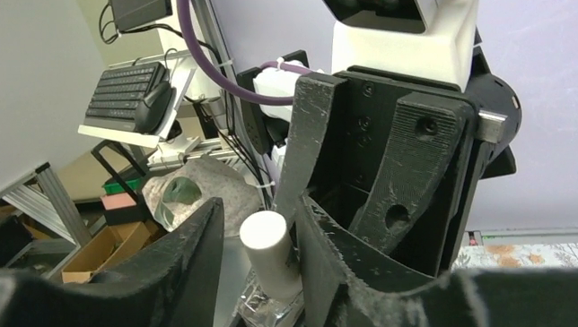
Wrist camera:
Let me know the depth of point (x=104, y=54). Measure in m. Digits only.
2.324
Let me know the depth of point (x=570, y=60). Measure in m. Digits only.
0.586
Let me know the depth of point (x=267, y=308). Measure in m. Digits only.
0.141
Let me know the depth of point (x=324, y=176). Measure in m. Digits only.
0.170
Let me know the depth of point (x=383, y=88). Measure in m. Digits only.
0.155
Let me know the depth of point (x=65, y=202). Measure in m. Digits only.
2.104
